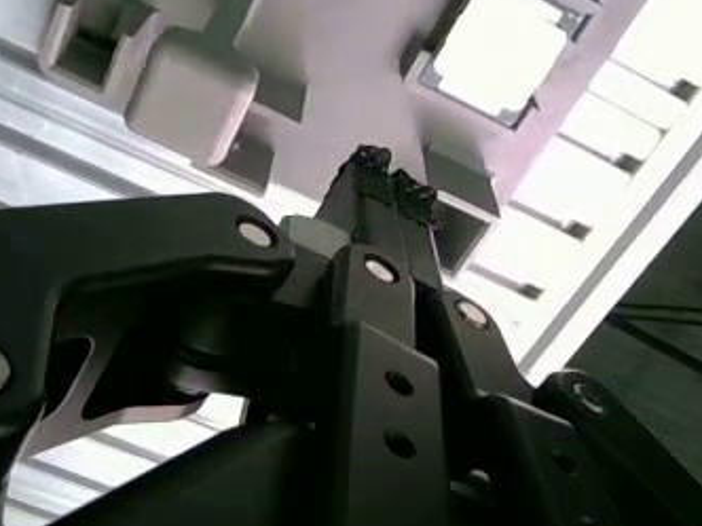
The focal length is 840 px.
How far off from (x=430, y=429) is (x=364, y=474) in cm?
1.4

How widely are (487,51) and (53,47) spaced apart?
17.0 cm

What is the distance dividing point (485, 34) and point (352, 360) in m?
0.271

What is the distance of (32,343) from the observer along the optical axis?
0.255 ft

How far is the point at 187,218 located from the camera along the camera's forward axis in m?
0.109

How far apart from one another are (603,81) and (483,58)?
0.063 meters

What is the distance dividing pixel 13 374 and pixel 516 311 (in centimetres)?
38.1

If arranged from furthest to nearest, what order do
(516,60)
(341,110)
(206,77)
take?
1. (341,110)
2. (516,60)
3. (206,77)

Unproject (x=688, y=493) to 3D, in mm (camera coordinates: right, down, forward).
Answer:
(43, 30, 109)

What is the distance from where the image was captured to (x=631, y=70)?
37.0cm

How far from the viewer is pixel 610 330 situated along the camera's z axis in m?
1.462

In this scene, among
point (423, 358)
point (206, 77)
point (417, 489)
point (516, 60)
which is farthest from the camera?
point (516, 60)

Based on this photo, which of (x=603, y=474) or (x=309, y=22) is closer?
(x=603, y=474)

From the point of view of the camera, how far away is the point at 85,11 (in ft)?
1.093

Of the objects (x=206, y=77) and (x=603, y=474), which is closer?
(x=603, y=474)

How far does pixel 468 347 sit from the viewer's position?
11.8 centimetres

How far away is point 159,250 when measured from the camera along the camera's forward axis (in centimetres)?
10.0

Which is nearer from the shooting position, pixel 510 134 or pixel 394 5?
pixel 394 5

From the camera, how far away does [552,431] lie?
0.326ft

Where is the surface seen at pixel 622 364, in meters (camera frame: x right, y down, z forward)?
(0.478, 0.180, 1.504)

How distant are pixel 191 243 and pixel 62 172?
31.3cm

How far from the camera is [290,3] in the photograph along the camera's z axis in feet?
1.135

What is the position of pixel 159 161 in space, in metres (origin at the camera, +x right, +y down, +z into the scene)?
(-0.090, -0.048, 0.391)
